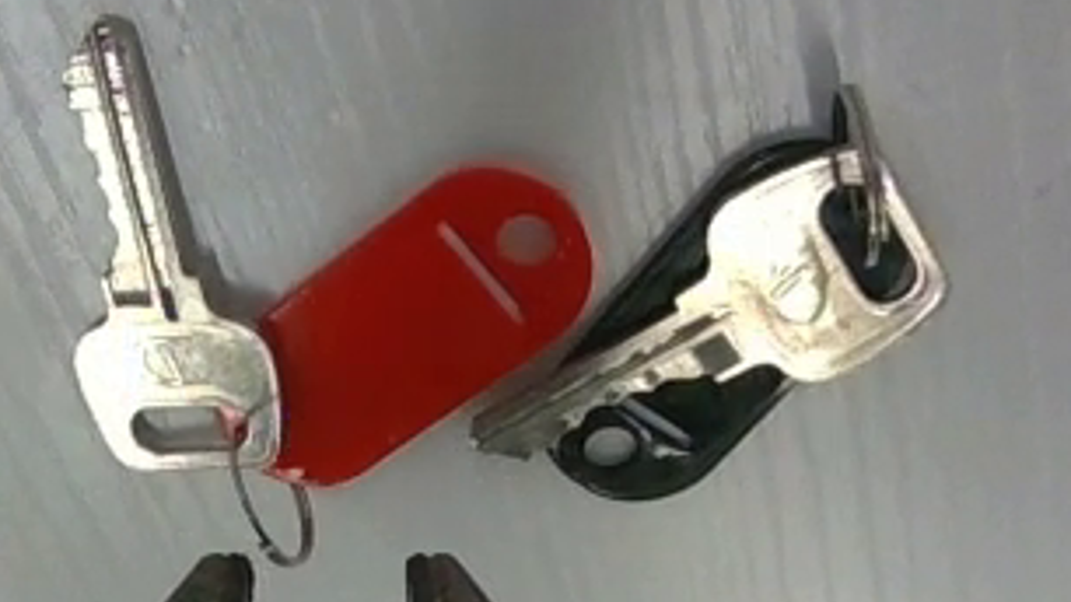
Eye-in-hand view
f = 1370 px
Question: If a wiper moved leftward across the whole photo, which would it pass later, the silver key @ [778, 299] or the red tag @ [453, 295]?
Answer: The red tag.

Question: Which of the two gets the larger horizontal pixel coordinate, the red tag @ [453, 295] or the silver key @ [778, 299]?
Answer: The silver key.

